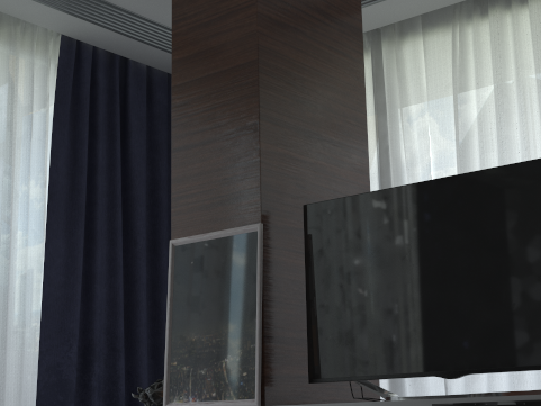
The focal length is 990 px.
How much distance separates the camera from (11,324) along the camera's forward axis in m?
4.98

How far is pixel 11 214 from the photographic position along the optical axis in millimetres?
4989

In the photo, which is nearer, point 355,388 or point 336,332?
point 336,332

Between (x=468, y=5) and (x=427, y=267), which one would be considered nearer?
(x=427, y=267)

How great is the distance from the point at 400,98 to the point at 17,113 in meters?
2.05

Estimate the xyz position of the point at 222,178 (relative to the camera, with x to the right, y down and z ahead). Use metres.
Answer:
(-0.20, -0.10, 4.08)

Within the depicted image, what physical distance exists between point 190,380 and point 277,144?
3.32ft

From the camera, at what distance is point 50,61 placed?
5.37 meters

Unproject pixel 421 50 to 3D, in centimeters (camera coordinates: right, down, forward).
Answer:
(82, -83, 539)

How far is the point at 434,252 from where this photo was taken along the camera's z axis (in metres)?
3.57

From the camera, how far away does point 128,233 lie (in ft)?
18.5

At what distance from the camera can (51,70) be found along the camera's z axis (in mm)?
5423

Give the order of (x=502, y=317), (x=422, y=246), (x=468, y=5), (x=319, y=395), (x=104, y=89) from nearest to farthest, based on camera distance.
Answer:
(x=502, y=317), (x=422, y=246), (x=319, y=395), (x=468, y=5), (x=104, y=89)

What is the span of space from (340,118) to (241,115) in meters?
0.59

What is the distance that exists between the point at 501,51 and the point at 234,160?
1.75 m

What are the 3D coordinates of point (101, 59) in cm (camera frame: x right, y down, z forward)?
(-97, -82, 566)

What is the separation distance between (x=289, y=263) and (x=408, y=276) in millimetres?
576

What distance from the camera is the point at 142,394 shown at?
4461mm

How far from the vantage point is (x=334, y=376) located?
3756 millimetres

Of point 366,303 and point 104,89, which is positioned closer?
point 366,303

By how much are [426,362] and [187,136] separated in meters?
1.44

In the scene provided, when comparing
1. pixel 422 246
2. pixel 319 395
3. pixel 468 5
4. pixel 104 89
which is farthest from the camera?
pixel 104 89

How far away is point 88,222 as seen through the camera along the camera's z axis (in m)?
5.45
